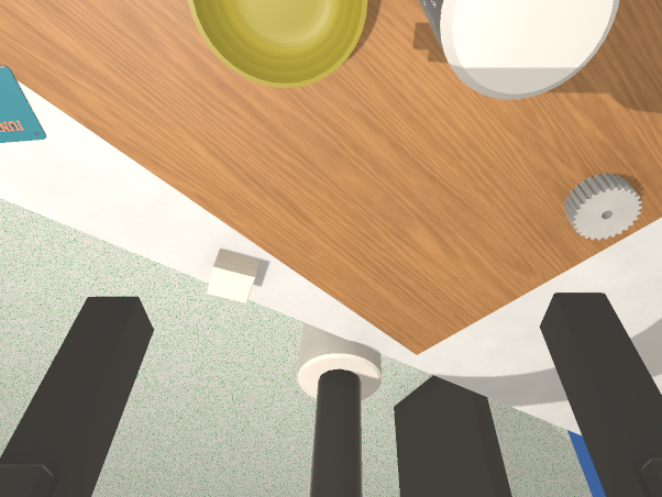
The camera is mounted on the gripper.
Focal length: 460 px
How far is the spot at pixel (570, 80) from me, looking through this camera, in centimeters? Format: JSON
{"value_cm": 29.8}
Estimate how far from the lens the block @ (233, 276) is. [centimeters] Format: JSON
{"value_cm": 39.4}
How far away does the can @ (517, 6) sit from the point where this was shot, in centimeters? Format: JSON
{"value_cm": 16.3}
